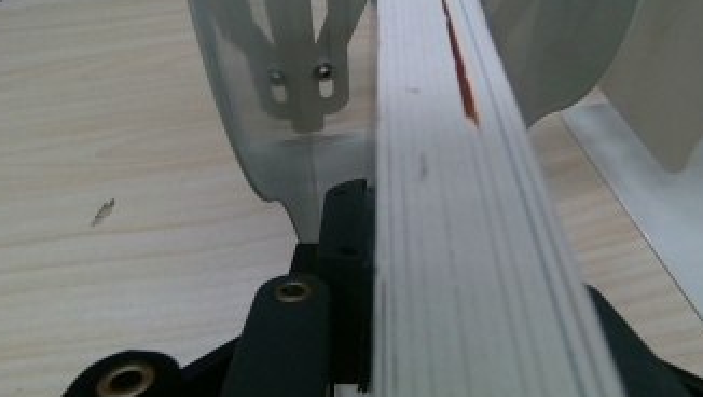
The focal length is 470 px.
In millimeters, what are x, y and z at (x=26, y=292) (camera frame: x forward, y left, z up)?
(193, 133, -38)

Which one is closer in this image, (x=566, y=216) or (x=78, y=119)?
(x=566, y=216)

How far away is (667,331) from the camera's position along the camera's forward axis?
0.17m

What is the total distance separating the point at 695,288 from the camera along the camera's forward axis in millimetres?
184

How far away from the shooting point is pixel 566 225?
8.07 inches

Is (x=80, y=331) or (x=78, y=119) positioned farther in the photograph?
(x=78, y=119)

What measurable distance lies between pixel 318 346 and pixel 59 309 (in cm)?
16.3

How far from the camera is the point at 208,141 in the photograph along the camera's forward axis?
0.24 metres

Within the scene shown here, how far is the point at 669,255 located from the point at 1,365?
0.27m

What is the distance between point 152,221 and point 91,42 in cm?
16.2

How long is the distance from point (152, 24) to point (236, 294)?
0.22m

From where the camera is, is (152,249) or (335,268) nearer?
(335,268)

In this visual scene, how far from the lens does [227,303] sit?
18.7 centimetres

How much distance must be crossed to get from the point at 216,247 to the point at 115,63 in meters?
0.16

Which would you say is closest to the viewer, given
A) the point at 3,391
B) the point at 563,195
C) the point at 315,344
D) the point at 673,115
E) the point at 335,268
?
the point at 315,344

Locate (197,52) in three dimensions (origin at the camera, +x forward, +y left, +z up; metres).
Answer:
(0.293, 0.096, 0.091)

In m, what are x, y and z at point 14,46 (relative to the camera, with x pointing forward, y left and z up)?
(0.302, 0.215, 0.097)

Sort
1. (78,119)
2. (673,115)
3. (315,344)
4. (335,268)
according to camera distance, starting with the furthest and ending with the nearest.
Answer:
(78,119)
(673,115)
(335,268)
(315,344)

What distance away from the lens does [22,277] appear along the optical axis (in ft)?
0.65

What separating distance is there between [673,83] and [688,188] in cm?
5.8

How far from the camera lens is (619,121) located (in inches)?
9.62

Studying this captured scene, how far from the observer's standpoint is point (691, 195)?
213mm

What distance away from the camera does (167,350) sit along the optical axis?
0.18m
